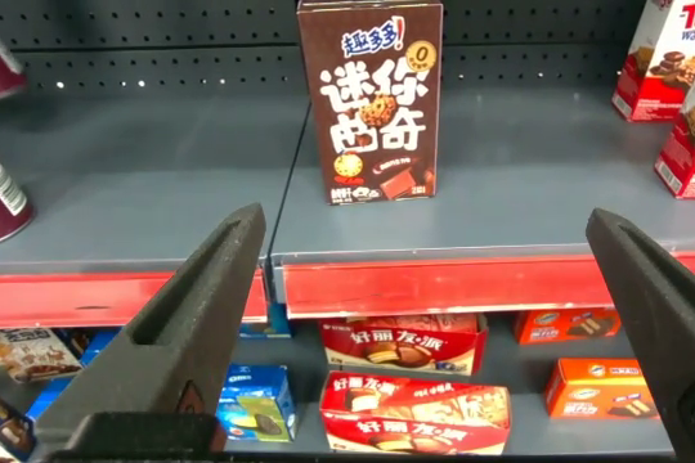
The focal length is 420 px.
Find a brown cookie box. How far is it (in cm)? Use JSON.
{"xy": [371, 100], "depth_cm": 28.4}
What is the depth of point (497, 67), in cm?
49.1
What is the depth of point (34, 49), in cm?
46.9
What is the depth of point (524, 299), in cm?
30.4
